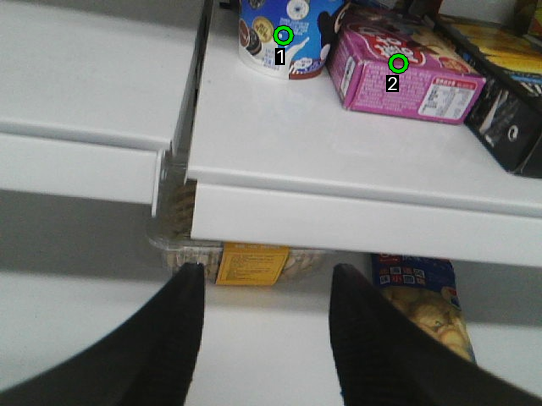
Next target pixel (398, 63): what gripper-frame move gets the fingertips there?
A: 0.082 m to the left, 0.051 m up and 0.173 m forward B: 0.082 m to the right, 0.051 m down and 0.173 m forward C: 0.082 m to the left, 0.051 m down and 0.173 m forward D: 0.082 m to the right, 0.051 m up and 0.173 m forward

D: 0.082 m to the right, 0.051 m up and 0.173 m forward

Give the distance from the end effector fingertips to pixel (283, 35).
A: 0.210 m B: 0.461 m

A: 0.210 m

